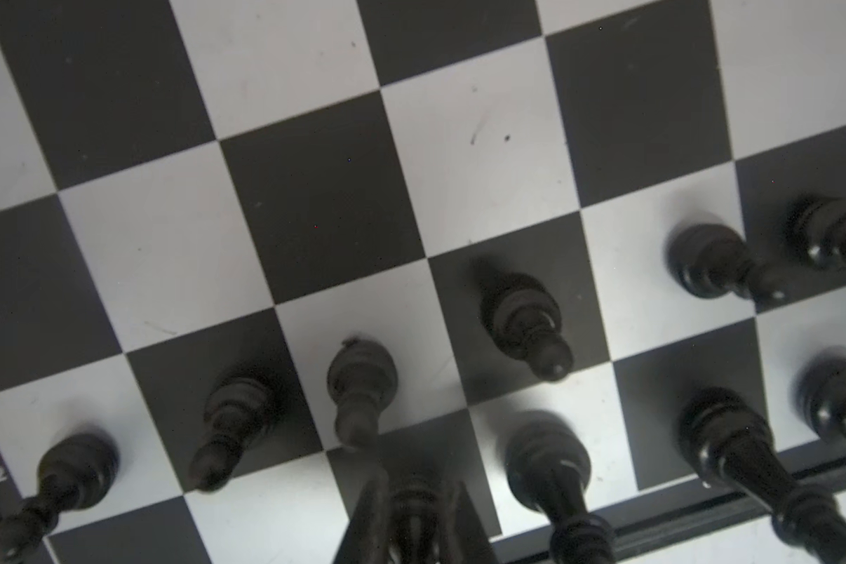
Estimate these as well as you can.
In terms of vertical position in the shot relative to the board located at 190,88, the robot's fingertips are further down.
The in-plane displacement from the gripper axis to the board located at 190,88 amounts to 0.045 m left and 0.070 m up.
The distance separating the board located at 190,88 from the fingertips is 0.092 m.
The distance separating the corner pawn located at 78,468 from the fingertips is 0.075 m.
